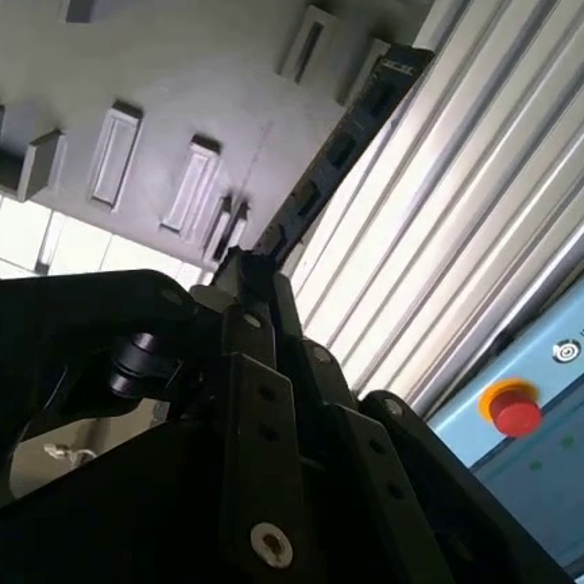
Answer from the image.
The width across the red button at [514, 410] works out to 2.7 cm.
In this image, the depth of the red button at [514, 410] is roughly 33.5 cm.
